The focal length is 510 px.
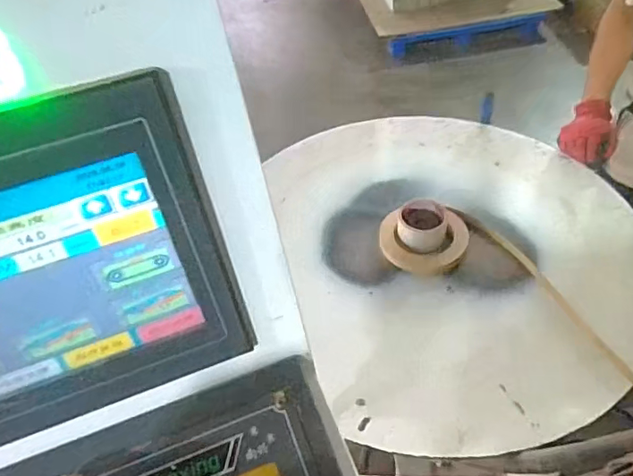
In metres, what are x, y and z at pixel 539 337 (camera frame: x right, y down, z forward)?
(0.335, 0.150, 0.771)

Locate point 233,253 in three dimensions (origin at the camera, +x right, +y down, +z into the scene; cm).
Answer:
(-5.2, 1.0, 32.4)

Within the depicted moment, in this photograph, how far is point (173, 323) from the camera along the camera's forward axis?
0.330m

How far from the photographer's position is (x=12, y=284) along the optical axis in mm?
283

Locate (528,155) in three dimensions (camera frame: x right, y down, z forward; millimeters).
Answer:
(450, -175, 1088)

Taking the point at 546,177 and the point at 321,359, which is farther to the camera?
the point at 546,177

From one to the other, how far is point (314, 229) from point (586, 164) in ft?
1.927

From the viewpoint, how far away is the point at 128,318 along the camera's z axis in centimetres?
31.5

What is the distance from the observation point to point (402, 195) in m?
1.020

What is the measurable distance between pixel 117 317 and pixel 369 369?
1.704 feet

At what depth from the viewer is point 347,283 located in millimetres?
870

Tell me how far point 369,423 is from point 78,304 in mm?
508

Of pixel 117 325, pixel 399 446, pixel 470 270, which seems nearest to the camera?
pixel 117 325

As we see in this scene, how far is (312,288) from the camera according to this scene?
850 mm

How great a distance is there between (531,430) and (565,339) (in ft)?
0.508

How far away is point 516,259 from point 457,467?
420 mm

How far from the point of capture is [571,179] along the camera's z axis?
101.6 centimetres

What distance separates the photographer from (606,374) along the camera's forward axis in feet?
2.331

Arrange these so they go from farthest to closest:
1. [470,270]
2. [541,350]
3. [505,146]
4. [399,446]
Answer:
[505,146], [470,270], [541,350], [399,446]

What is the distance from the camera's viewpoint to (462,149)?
3.672 feet

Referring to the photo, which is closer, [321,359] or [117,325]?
[117,325]

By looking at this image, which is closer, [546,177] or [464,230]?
[464,230]

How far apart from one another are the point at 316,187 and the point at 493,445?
1.752 feet
